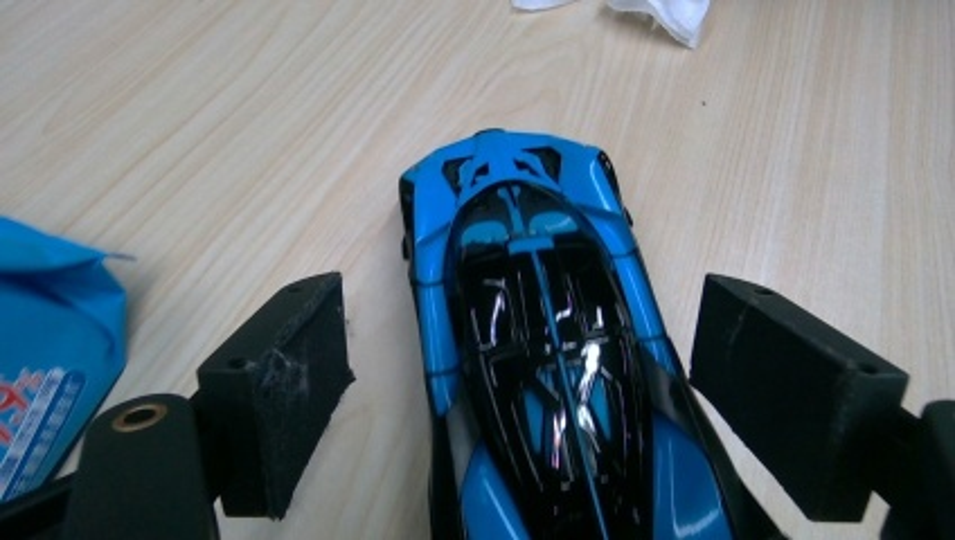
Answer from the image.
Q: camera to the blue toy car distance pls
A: 10.5 cm
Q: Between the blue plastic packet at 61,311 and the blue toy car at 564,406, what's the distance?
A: 13.3 cm
